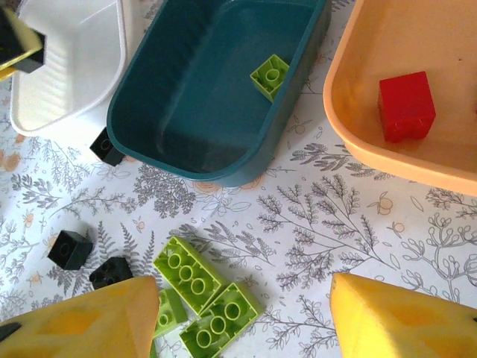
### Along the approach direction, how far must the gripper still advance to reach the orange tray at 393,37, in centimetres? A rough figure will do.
Estimated 22 centimetres.

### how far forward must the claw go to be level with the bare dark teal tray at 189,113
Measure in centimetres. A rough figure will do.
About 25 centimetres.

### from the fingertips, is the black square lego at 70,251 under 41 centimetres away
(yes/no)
yes

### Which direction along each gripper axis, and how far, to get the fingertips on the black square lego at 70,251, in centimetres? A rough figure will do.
The TCP reaches the black square lego at 70,251 after a tool-frame translation of 18 centimetres to the left, 12 centimetres down and 17 centimetres forward.

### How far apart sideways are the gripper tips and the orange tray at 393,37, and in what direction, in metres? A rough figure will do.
For the orange tray at 393,37: 0.14 metres to the right.

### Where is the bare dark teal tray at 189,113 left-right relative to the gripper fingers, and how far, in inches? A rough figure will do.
That's 2 inches to the left.

